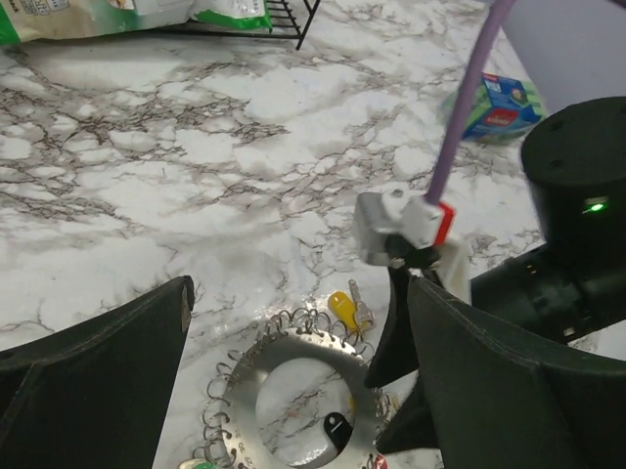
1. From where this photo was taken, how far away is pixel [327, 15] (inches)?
21.9 inches.
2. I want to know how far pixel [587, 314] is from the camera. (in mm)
205 millimetres.
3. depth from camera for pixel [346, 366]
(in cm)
35.4 centimetres.
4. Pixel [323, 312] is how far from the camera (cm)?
36.8 centimetres.
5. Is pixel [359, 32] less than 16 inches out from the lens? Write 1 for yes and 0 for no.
0
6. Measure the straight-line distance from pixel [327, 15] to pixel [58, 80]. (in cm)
37.4 centimetres.
